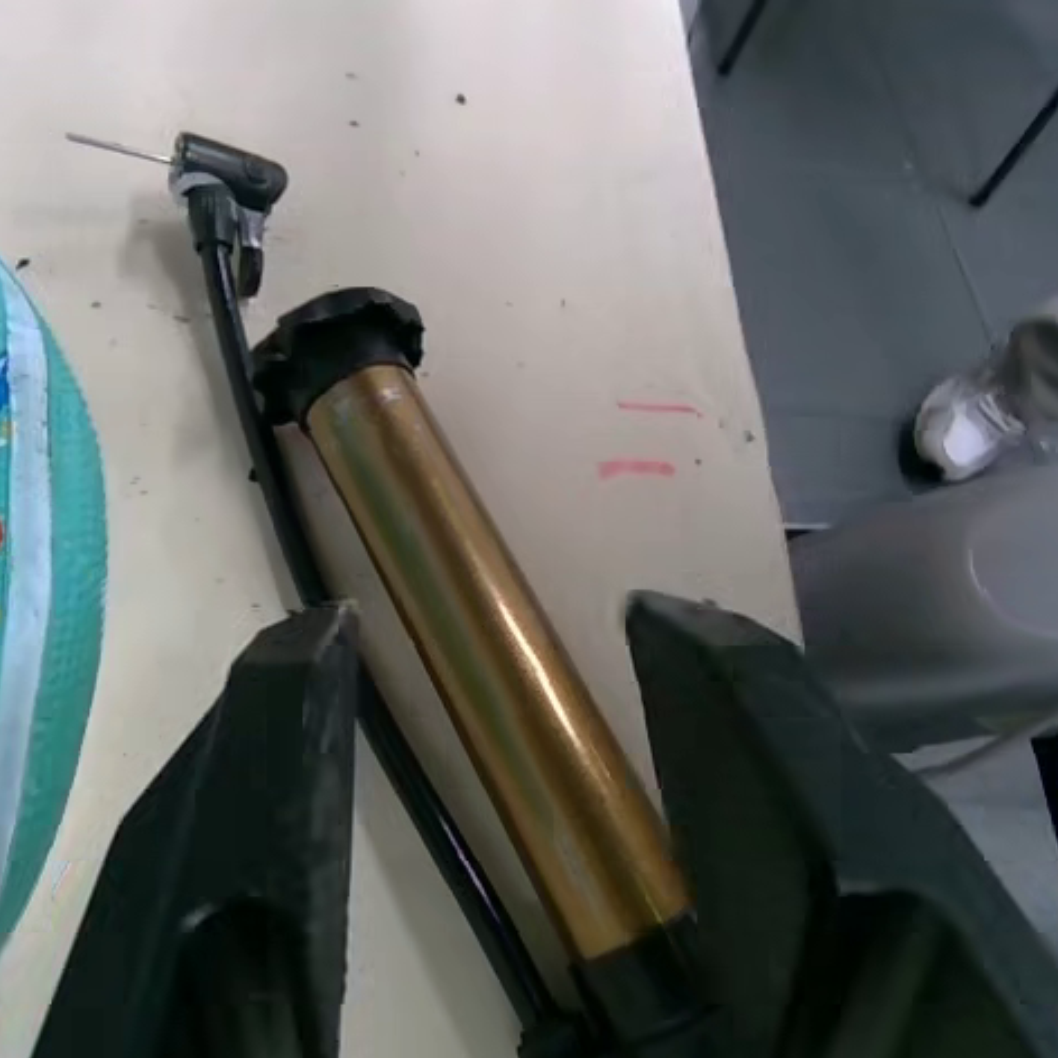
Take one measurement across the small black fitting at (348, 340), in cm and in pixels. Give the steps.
True size ~ 4.2 cm
Edge pixels: (257, 385), (416, 308)
Size in pixels = sqrt((416 - 257)**2 + (385 - 308)**2) = 177 px
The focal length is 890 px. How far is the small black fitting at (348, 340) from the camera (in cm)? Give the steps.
Depth = focal length * true size / size in pixels = 890 * 4.2 / 177 = 21.1 cm
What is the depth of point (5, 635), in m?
0.116
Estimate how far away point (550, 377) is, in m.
0.238
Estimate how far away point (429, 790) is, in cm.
18.5
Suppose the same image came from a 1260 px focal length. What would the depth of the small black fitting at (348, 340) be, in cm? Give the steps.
Depth = focal length * true size / size in pixels = 1260 * 4.2 / 177 = 29.9 cm
